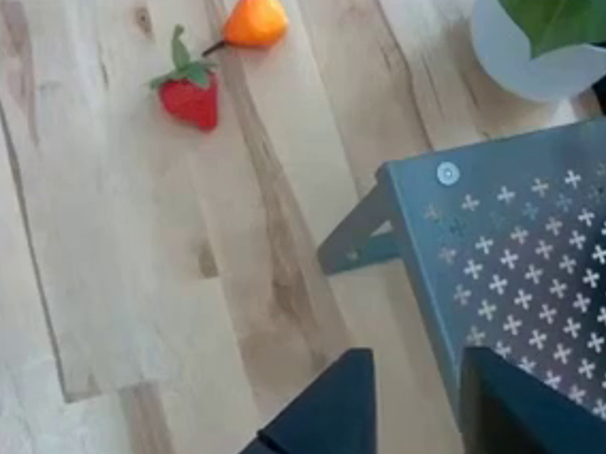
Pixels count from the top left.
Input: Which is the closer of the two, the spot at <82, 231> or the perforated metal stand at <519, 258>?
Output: The perforated metal stand at <519, 258> is nearer.
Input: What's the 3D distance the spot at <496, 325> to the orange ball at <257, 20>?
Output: They're about 0.232 metres apart.
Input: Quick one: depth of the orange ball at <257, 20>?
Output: Estimated at 0.397 metres.
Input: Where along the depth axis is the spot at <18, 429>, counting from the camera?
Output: Depth: 0.335 metres.
